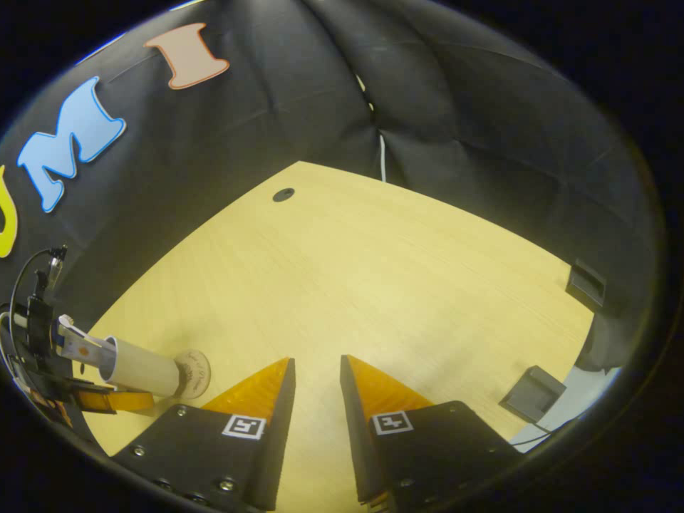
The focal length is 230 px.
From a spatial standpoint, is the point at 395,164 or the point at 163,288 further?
the point at 395,164

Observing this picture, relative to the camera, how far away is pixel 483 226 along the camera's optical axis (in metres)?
0.326

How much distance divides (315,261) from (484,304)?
253 mm

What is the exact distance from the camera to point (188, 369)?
26.6 centimetres

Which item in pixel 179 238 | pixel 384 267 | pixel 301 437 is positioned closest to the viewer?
pixel 301 437

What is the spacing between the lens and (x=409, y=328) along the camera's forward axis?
0.250m

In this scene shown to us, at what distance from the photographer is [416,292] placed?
0.280 m

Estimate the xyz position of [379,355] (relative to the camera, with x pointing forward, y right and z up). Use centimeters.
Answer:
(23.4, 4.5, -12.1)

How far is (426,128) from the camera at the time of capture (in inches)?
22.91

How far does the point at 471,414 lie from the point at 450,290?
0.222 metres

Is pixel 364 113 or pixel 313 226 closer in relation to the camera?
pixel 313 226

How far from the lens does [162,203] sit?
0.462 m

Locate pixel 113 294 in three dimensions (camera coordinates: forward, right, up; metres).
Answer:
(0.448, -0.688, -0.111)

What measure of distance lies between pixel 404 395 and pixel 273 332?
0.235m

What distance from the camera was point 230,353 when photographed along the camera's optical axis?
0.278 meters

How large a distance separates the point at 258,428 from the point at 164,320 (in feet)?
1.462

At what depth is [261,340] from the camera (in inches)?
11.18

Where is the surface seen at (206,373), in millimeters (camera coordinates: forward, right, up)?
(258, -191, -191)

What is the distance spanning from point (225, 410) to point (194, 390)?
276mm

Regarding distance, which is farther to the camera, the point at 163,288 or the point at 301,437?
the point at 163,288

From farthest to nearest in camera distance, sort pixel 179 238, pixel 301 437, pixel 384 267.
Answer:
1. pixel 179 238
2. pixel 384 267
3. pixel 301 437

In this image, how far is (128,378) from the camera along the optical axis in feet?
0.509

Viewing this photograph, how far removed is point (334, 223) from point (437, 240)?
7.16 inches
